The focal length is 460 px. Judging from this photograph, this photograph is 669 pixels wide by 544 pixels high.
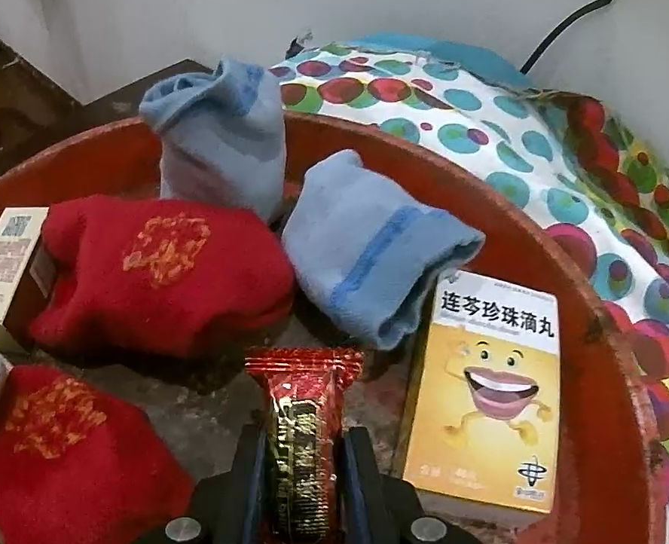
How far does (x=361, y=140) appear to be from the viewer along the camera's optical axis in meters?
0.213

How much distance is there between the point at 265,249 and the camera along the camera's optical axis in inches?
6.32

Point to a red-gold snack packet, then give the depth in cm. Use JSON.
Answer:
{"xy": [301, 452], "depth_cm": 10.3}

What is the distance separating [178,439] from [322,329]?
0.071 meters

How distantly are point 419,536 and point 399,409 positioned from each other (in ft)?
0.320

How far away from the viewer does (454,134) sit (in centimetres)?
24.4

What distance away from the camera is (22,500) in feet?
0.316

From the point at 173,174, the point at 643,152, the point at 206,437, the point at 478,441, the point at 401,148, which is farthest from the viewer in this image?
the point at 643,152

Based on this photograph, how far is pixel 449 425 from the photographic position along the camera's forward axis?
5.26 inches

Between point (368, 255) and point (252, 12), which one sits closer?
point (368, 255)

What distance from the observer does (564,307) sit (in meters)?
0.168

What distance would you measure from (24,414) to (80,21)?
1091mm

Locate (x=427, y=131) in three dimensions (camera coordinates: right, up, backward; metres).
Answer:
(0.051, 0.078, -0.244)

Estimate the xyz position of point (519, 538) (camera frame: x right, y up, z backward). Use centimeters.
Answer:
(6.9, -9.3, -13.7)

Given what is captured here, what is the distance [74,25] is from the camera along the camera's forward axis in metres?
0.889

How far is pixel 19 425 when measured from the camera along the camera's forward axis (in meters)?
0.108

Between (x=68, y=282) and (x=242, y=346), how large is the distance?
0.079 m

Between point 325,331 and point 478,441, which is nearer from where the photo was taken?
point 478,441
